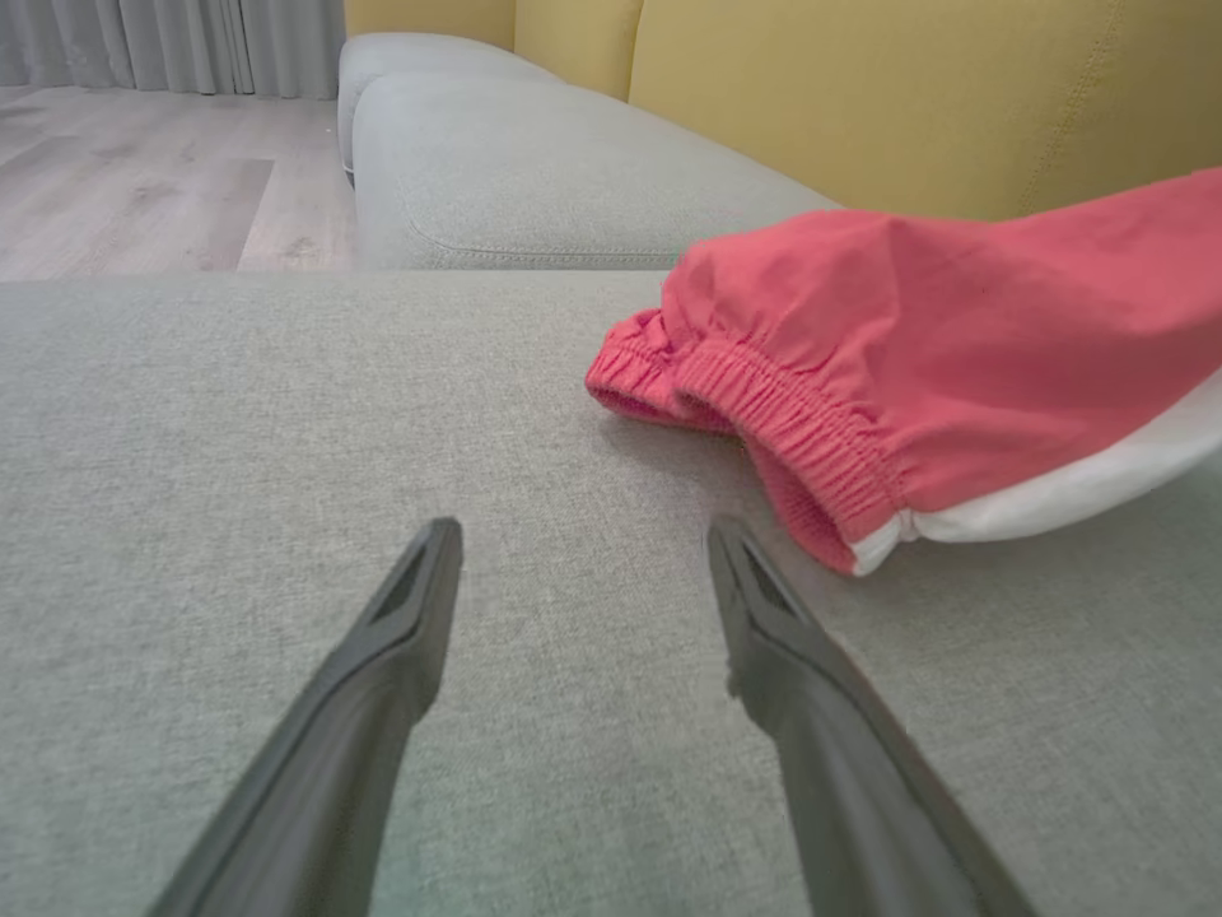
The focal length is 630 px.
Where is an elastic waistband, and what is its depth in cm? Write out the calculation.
Location: (786, 434)
Edge pixels: (675, 359), (892, 516)
Size in the image = √((892 − 675)² + (516 − 359)²) = 268 px
Real size ≈ 7.1 cm
Depth = focal length × real size ÷ size in the image = 630 × 7.1 ÷ 268 = 16.7 cm
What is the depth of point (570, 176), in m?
0.621
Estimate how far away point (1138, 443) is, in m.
0.162
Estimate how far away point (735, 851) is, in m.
0.122
